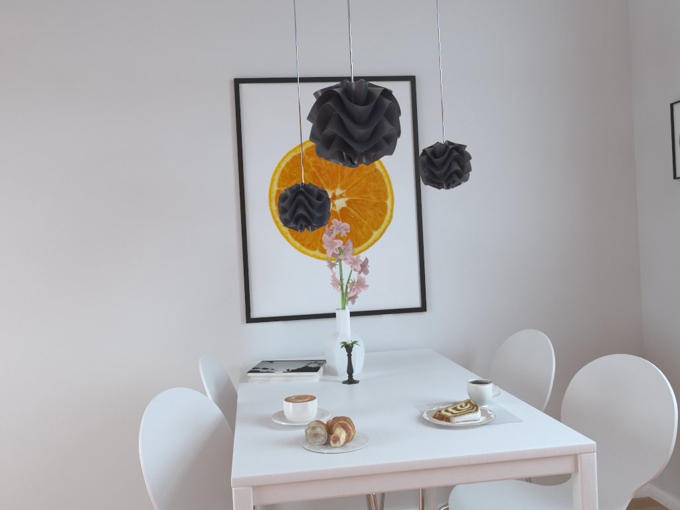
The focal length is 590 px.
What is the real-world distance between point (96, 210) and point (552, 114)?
2076mm

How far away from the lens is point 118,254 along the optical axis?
97.6 inches

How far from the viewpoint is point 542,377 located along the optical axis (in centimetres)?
222

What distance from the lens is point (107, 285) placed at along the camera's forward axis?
247cm

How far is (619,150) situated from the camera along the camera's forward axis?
276 cm

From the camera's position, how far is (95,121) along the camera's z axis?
8.09 feet

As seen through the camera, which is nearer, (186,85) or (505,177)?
(186,85)

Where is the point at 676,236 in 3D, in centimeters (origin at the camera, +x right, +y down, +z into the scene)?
(152, -5, 252)

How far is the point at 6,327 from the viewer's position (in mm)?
2425

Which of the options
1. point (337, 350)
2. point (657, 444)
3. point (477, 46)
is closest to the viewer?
point (657, 444)

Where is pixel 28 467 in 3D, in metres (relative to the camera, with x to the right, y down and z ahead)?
(-1.22, 0.91, 2.44)

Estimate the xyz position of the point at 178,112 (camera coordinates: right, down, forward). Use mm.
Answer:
(-611, -579, 2507)

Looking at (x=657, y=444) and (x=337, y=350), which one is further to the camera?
(x=337, y=350)

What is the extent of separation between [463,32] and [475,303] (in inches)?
48.3

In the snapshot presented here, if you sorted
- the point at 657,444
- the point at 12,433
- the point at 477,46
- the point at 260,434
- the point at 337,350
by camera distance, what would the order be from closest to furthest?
the point at 260,434
the point at 657,444
the point at 337,350
the point at 12,433
the point at 477,46

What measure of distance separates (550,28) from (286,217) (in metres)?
1.71

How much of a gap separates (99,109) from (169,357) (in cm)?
108

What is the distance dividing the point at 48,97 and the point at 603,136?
247 centimetres

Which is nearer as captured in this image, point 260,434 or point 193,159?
point 260,434

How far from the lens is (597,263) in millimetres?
2742

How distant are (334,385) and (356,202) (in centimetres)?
89

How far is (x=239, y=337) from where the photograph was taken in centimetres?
254

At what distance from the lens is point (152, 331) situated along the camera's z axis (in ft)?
8.19
